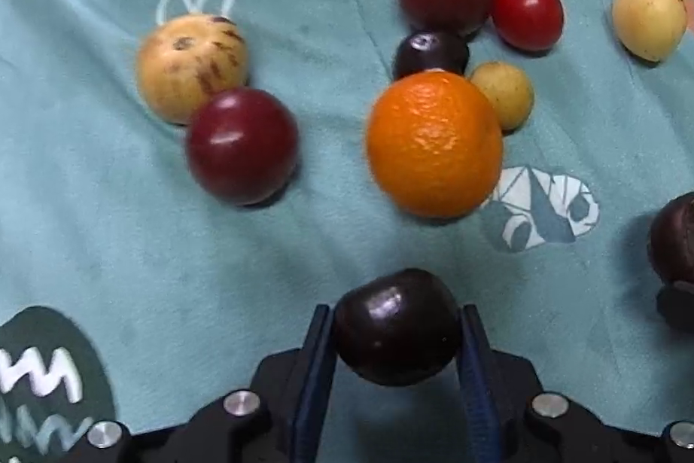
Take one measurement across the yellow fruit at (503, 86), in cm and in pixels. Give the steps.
Actual size ≈ 2.5 cm
Endpoints: (488, 62), (526, 120)
Size in the image = √((526 - 488)² + (120 - 62)²) = 69 px
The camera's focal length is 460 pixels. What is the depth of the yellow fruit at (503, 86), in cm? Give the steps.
Distance = focal length × actual size / size in the image = 460 × 2.5 / 69 = 16.7 cm
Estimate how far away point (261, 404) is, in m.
0.075
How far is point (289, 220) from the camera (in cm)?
15.8
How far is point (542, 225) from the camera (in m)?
0.162
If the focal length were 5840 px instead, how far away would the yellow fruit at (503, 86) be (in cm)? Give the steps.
Distance = focal length × actual size / size in the image = 5840 × 2.5 / 69 = 211.6 cm
